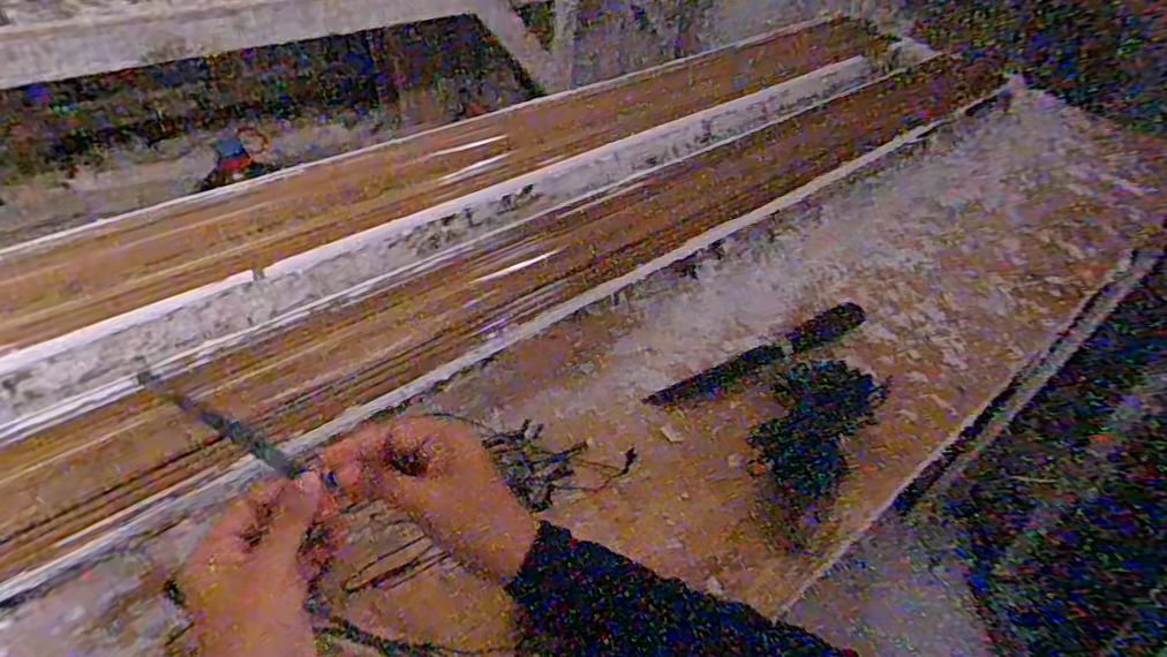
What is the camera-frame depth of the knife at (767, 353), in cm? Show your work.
Edges: (653, 405), (863, 309)
Physical size across the view ≈ 22.0 cm
Size in the image = √((863 − 653)² + (405 − 309)²) = 231 px
Focal length ≈ 650 px
Distance from the camera = focal length × physical size ÷ size in the image = 650 × 22.0 ÷ 231 = 61.9 cm
